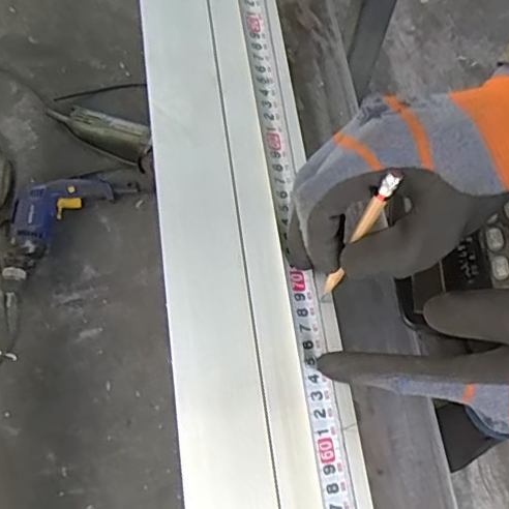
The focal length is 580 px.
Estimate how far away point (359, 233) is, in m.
0.312
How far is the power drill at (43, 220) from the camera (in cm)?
109.5
